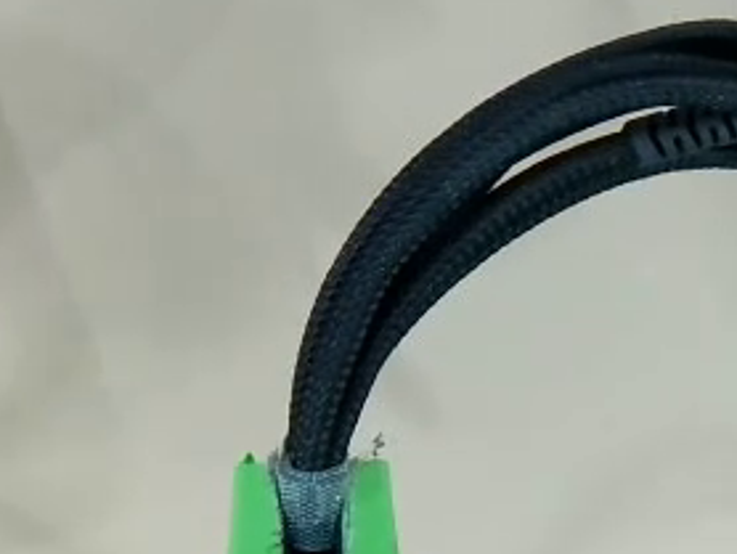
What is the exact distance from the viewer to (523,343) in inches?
14.02

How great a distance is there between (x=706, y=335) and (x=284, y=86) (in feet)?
0.617

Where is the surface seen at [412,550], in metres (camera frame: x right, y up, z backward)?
(0.018, -0.106, -0.363)

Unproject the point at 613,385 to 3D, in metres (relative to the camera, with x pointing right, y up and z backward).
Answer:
(0.095, -0.042, -0.361)

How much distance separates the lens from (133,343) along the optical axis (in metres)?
0.345

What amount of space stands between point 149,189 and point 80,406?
0.281 feet

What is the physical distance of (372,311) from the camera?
0.139 metres

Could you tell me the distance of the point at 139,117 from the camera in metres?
0.336

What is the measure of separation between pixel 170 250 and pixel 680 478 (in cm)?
21.9

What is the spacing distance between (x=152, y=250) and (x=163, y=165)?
3.1 cm

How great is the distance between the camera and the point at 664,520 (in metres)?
0.369

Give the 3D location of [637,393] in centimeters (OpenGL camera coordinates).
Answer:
(10.5, -4.5, -36.2)

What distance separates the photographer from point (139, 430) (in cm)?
34.9

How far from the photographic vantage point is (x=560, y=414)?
0.361 m

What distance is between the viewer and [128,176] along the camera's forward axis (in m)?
0.338

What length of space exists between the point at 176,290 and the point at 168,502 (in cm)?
8.2

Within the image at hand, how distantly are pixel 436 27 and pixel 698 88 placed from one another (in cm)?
21.2

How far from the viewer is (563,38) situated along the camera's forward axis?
0.344 metres

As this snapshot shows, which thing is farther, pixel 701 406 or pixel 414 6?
pixel 701 406

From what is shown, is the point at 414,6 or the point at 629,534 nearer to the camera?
the point at 414,6
